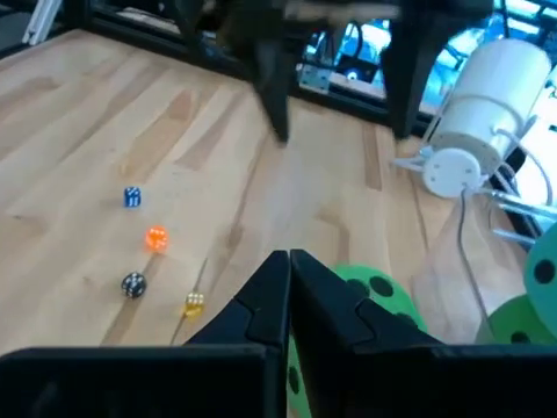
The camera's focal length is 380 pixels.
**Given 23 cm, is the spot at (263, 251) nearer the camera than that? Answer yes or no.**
No.

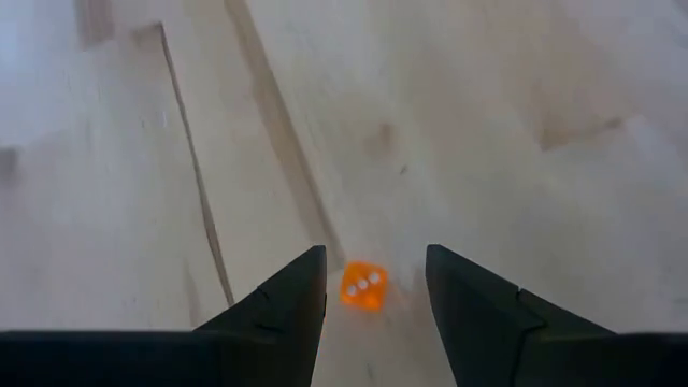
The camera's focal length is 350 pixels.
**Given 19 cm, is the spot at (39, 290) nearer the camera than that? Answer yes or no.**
Yes.

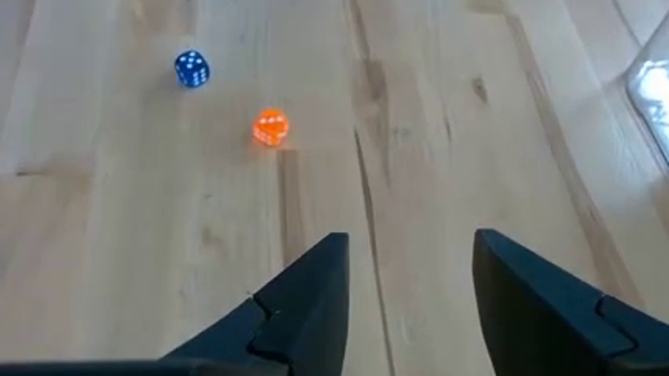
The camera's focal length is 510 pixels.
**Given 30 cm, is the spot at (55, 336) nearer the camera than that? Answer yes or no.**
Yes.

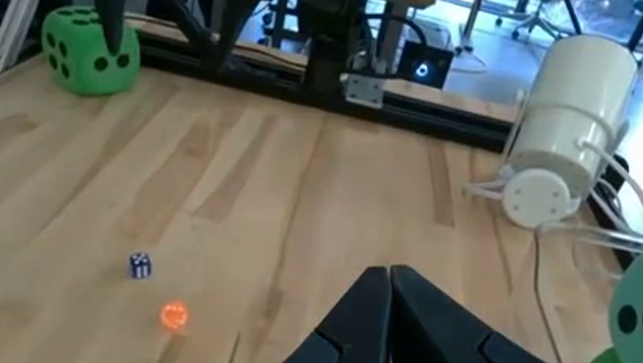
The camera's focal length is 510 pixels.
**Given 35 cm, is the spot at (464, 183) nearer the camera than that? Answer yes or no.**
No.

